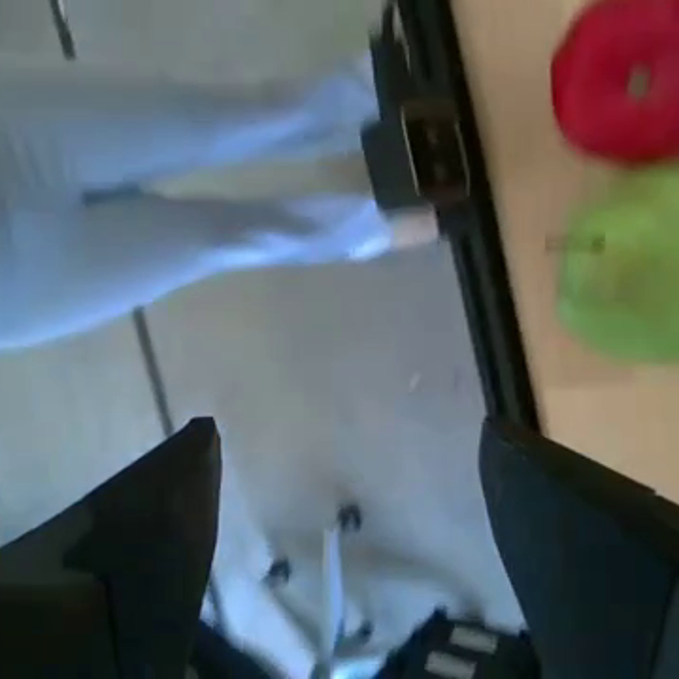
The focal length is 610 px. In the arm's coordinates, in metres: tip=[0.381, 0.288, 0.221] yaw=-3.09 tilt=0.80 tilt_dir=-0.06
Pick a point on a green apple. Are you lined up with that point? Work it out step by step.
Green apple: at (662, 272)
Going straight down, the gripper lands at: (634, 313)
Gap right in the image ~ 0.007 m
Gap up in the image ~ 0.015 m
Image right, in the arm's axes = (cos(yaw), sin(yaw)) = (cos(-3.09), sin(-3.09)) = (-0.999, -0.052)
Image up, in the arm's axes = (-sin(yaw), cos(yaw)) = (0.052, -0.999)
Move = gap right * image right + gap up * image up = 0.007 * (-0.999, -0.052) + 0.015 * (0.052, -0.999) = (-0.006, -0.015) m
Target = tip + move = (0.381, 0.288) + (-0.006, -0.015) = (0.375, 0.273) m
Distance to move = sqrt((-0.006)**2 + (-0.015)**2) = 0.016 m
Lined up (within 0.02 m)? 0.016 < 0.02, so yes
